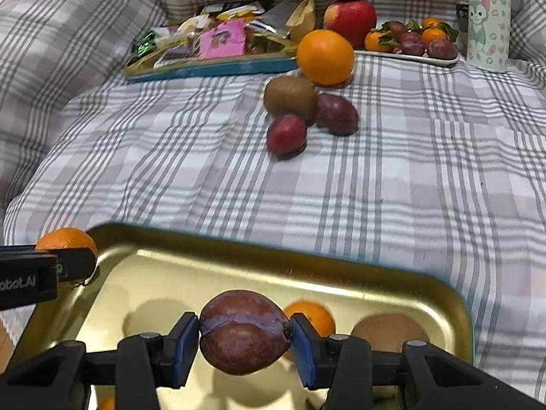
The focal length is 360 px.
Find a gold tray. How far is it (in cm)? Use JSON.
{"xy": [154, 275], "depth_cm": 28.5}
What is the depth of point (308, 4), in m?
0.452
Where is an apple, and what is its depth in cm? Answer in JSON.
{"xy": [352, 19], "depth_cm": 40.5}
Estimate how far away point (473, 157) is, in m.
0.280
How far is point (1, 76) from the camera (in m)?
0.369
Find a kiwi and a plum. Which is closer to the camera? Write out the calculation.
Kiwi: at (286, 94), depth ≈ 33.0 cm
Plum: at (246, 331), depth ≈ 12.7 cm
Comparison: 12.7 < 33.0
Closer: plum
